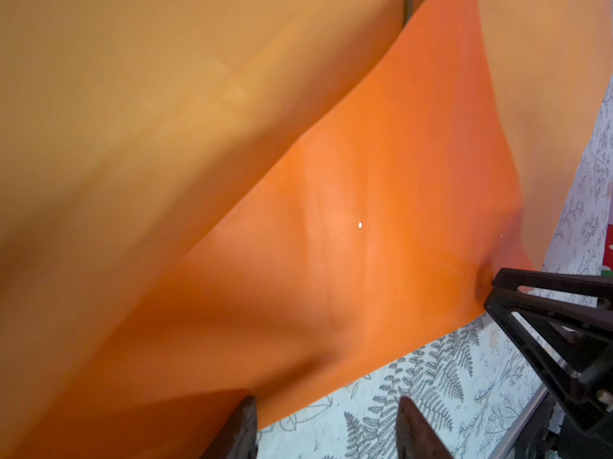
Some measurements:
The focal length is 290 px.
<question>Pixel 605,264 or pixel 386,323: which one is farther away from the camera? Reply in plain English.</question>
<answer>The farther one is pixel 605,264.</answer>
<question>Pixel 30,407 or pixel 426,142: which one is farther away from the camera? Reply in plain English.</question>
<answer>The farther one is pixel 426,142.</answer>
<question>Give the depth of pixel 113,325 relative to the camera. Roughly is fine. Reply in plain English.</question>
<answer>Around 72 mm.</answer>
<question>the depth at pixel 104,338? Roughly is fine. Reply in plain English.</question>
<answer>Looks like 71 mm.</answer>
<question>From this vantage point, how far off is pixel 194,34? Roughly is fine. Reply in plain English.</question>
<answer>I'd estimate 76 mm.</answer>
